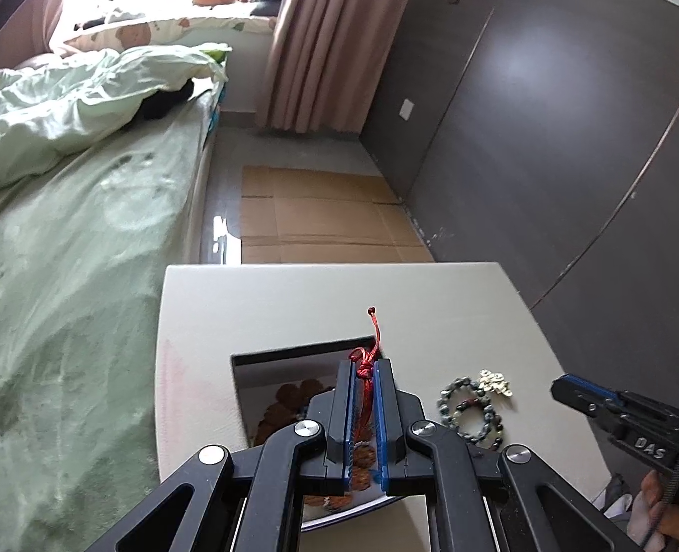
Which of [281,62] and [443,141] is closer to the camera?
[443,141]

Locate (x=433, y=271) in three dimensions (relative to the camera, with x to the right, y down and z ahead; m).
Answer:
(0.116, -0.006, 0.371)

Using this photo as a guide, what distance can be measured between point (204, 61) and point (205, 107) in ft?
0.429

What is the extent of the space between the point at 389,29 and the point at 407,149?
705 mm

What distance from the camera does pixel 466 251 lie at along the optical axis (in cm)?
94.7

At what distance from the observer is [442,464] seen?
6.3 cm

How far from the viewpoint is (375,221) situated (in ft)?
3.891

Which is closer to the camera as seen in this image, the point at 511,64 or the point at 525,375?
the point at 525,375

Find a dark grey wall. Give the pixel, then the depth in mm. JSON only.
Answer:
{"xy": [560, 141], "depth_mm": 573}

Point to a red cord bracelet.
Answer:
[366,364]

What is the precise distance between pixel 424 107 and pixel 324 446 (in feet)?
4.334

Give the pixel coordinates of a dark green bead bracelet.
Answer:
(470, 414)

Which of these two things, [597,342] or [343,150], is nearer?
[597,342]

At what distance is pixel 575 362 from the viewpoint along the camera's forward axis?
558mm

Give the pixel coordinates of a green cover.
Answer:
(60,266)

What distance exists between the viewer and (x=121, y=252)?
0.276 meters

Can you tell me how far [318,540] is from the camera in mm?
153

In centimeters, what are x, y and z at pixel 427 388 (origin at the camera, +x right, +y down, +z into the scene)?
(8.0, 10.3, 26.0)

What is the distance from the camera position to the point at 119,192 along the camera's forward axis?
341mm

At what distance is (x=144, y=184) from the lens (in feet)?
1.203

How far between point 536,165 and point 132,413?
92.4 centimetres

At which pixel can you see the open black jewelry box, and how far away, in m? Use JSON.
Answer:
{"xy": [280, 356], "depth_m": 0.194}
